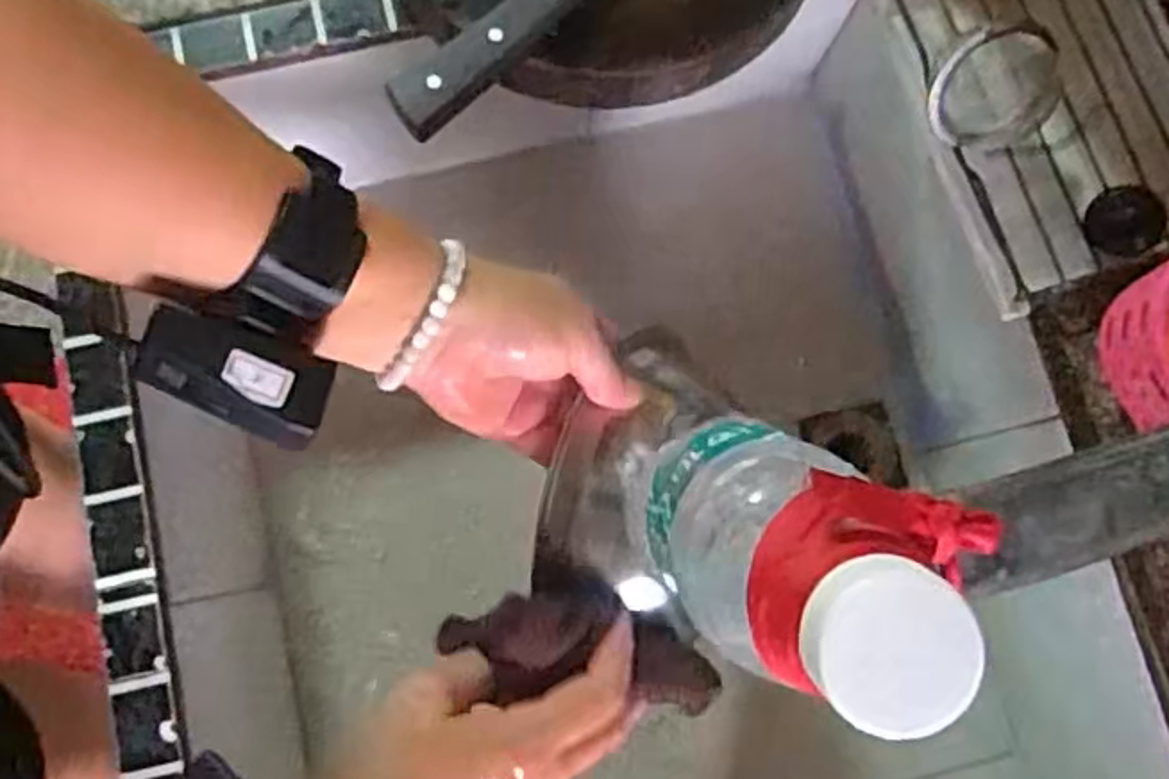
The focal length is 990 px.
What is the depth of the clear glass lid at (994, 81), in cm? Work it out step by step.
Endpoints: (926, 91), (1063, 90)
True span ≈ 6.7 cm
Apparent span = √((1063 − 926)² + (91 − 90)²) = 137 px
Distance from the camera = focal length × true span / apparent span = 990 × 6.7 / 137 = 48.4 cm
